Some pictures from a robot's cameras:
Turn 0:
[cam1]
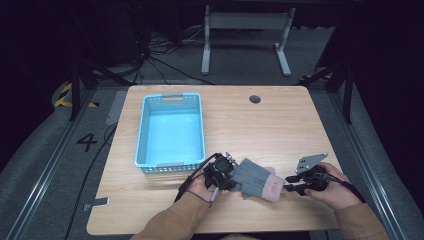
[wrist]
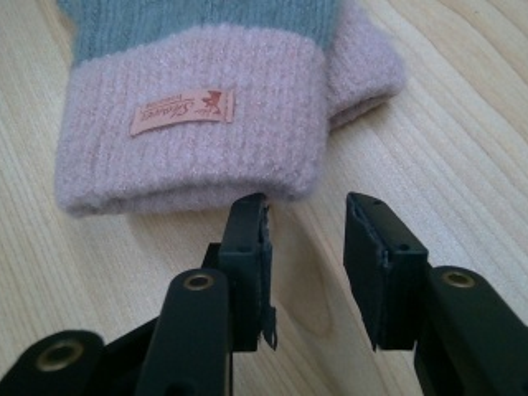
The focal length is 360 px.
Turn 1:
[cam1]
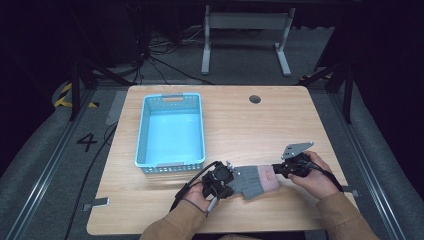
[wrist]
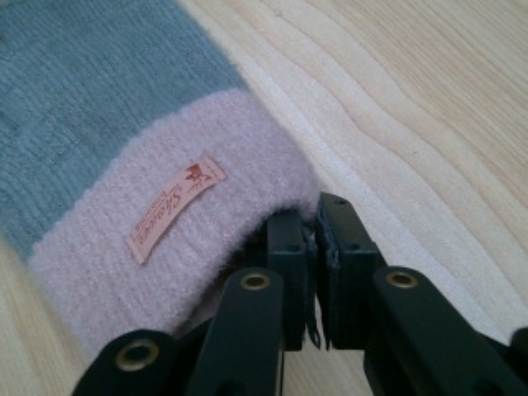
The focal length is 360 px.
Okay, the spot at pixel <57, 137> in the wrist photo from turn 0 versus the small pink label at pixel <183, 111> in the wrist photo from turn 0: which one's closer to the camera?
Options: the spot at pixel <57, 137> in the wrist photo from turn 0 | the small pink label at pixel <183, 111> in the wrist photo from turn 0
the small pink label at pixel <183, 111> in the wrist photo from turn 0
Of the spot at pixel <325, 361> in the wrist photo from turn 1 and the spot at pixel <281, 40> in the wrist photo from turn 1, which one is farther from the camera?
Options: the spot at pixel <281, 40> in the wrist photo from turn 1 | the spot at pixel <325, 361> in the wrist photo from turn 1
the spot at pixel <281, 40> in the wrist photo from turn 1
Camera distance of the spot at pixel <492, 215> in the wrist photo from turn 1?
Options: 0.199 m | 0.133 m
0.133 m
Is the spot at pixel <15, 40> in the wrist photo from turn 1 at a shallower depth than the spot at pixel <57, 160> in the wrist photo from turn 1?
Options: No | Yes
No
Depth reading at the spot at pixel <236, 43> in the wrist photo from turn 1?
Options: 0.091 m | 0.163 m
0.163 m
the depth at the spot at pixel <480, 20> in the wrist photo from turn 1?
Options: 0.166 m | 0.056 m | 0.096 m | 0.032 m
0.166 m
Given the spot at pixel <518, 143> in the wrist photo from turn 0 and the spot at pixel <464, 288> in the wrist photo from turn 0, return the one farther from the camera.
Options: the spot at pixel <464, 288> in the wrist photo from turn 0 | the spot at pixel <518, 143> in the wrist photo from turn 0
the spot at pixel <518, 143> in the wrist photo from turn 0
